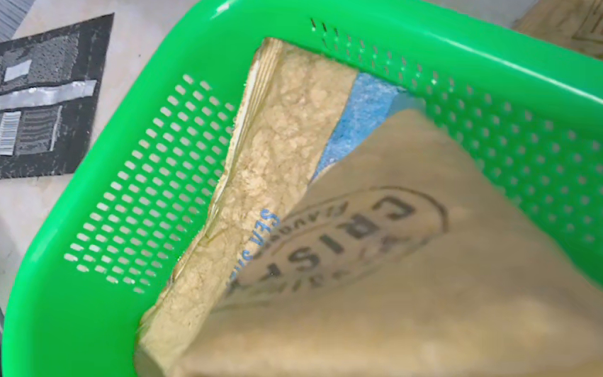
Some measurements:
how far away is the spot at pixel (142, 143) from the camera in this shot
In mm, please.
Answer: approx. 259 mm
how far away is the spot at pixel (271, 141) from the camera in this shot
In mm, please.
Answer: approx. 262 mm
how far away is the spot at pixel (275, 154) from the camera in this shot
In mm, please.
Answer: approx. 261 mm
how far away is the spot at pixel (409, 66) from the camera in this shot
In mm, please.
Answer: approx. 225 mm
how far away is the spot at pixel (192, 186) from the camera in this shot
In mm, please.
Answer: approx. 293 mm
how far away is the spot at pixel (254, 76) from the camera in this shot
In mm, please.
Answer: approx. 269 mm
